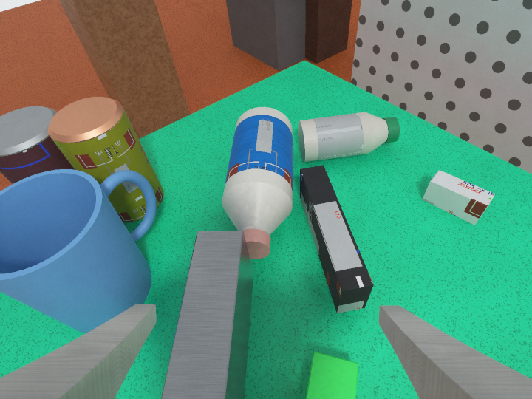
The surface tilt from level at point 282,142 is 47 degrees.
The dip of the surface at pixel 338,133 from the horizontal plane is 41 degrees.
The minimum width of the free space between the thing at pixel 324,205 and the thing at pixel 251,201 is 8 millimetres.
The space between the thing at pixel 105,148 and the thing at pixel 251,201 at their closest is 81 millimetres.
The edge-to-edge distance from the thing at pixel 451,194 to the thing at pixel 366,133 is 66 millimetres.
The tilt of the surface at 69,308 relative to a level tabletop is 87 degrees.
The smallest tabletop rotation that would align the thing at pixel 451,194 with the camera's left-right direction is 42 degrees.
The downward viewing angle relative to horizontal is 50 degrees.
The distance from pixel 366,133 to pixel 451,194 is 109 millimetres.
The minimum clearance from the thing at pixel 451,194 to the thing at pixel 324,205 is 101 millimetres.
